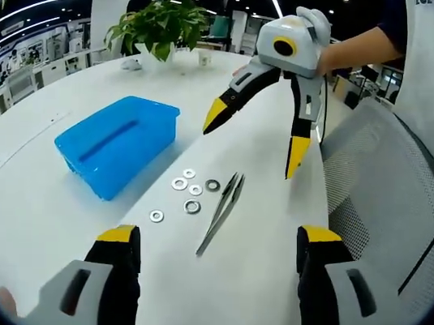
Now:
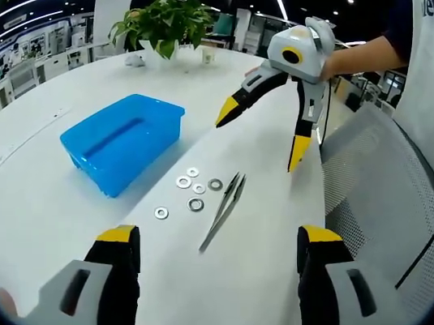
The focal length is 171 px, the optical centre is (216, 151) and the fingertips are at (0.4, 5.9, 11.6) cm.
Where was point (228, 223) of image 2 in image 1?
[226, 225]
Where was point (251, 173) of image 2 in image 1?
[249, 173]
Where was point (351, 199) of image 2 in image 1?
[354, 197]
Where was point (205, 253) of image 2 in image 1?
[203, 256]
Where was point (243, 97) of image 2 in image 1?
[232, 98]
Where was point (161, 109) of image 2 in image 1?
[155, 110]
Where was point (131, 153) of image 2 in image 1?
[124, 155]
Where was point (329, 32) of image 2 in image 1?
[324, 20]
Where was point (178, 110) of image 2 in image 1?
[173, 111]
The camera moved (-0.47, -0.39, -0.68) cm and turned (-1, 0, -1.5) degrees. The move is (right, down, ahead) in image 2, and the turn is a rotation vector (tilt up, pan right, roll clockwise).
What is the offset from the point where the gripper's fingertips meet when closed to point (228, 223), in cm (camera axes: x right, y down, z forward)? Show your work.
Same point in image 1: (226, 225)
Lens distortion: small
With the camera's turn undone = (226, 225) rotated by (1, 0, 1.5) degrees = (224, 222)
Shift in x = 224 - 228 = -4 px, too small to triangulate
Depth by eye ≈ 17.8 cm
Right of the camera ≈ 1.3 cm
Down from the camera ≈ 8.0 cm
From the fingertips = (right, down, depth) - fingertips = (1.3, 8.0, 17.8) - (0.4, 5.9, 11.6) = (0.9, 2.1, 6.2) cm
Between the fingers? no
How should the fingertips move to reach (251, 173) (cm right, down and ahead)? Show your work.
Same point in image 1: (249, 173)
Lens distortion: small
With the camera's turn undone = (249, 173) rotated by (1, 0, 1.5) degrees = (248, 171)
Shift in x = 248 - 251 = -3 px, too small to triangulate
Depth by eye ≈ 24.4 cm
Right of the camera = (x - centre x) × depth / focal length = (251 - 216) × 24.4 / 171 = 5.0 cm
Down from the camera = (y - centre y) × depth / focal length = (173 - 151) × 24.4 / 171 = 3.1 cm
From the fingertips = (right, down, depth) - fingertips = (5.0, 3.1, 24.4) - (0.4, 5.9, 11.6) = (4.6, -2.8, 12.8) cm
Between the fingers? no
